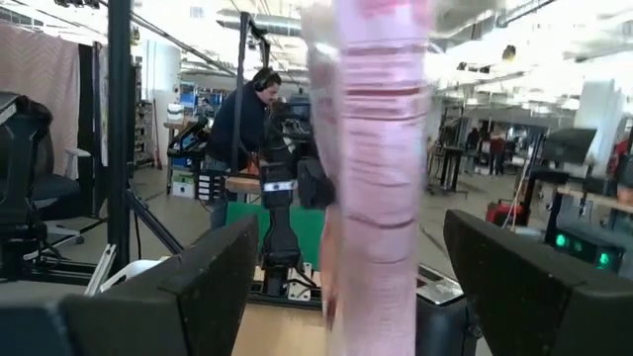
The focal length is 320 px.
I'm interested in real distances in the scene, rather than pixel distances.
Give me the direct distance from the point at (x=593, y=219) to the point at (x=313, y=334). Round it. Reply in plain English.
Close to 4.0 metres.
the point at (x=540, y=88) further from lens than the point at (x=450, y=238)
yes
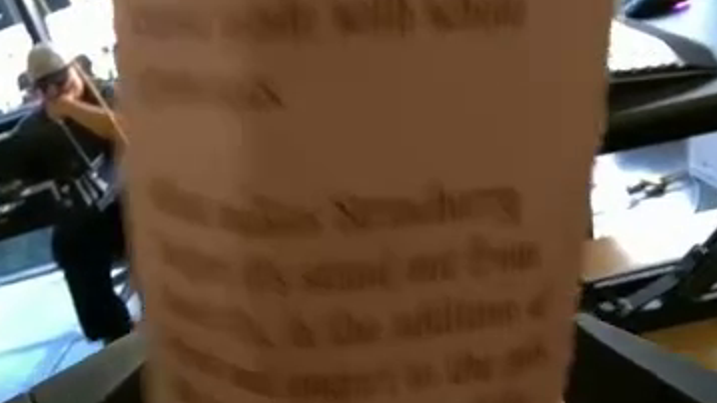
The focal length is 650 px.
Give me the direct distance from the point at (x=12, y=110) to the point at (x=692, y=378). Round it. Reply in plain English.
Close to 3.6 metres.
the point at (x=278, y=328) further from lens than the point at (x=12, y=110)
no
